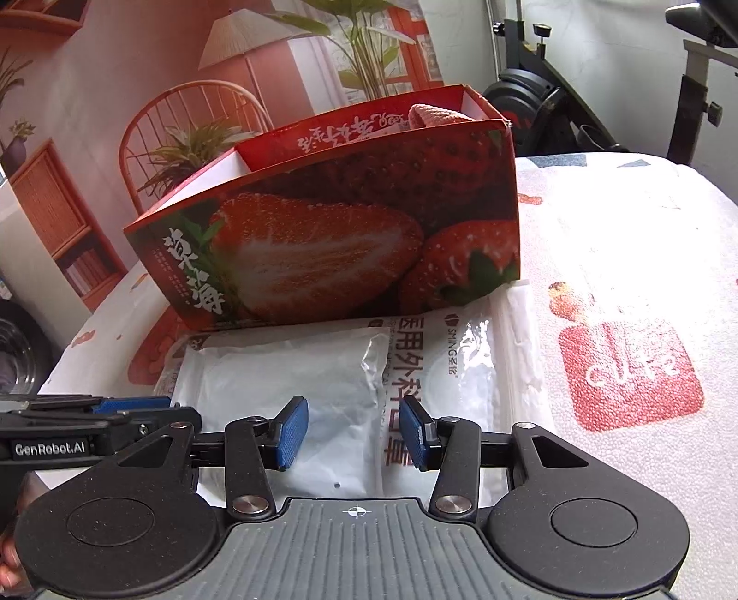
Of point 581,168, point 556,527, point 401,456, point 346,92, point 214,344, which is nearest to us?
point 556,527

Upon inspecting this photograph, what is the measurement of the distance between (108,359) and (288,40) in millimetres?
804

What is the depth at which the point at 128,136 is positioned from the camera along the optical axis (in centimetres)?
64.0

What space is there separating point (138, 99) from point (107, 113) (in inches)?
3.66

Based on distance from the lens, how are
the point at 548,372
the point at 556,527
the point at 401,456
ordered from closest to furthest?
the point at 556,527 < the point at 401,456 < the point at 548,372

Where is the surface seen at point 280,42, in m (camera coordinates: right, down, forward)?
(-0.175, -0.687, 0.626)

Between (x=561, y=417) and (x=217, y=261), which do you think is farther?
(x=217, y=261)

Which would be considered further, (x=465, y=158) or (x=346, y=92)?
(x=346, y=92)

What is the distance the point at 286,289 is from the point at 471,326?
13.7 centimetres

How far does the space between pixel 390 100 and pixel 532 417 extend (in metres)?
0.352

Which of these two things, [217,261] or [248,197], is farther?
[217,261]

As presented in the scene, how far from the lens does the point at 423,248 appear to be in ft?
0.682

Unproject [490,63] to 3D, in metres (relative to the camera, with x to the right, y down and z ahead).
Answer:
(0.567, -1.060, 1.029)

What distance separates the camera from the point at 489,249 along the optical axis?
7.79 inches

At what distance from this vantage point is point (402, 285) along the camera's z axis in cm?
23.2

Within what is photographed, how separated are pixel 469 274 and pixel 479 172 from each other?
70 mm

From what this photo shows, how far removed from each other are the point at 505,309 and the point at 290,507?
0.183 m

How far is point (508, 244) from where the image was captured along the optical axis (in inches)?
7.57

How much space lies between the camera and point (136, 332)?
0.383m

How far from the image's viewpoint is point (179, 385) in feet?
0.700

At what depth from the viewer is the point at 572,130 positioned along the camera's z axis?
0.728m

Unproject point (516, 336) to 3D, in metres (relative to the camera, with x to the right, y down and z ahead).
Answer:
(0.094, 0.008, 0.182)

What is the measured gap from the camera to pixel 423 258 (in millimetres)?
214
